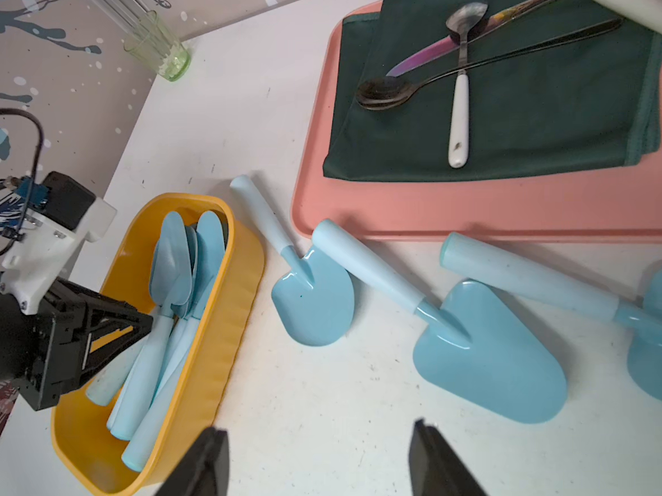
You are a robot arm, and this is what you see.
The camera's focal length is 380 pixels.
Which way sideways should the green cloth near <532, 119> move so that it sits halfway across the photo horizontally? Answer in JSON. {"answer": "left"}
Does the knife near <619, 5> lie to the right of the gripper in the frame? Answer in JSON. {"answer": true}
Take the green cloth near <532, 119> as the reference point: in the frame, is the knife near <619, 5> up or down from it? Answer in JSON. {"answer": "up"}
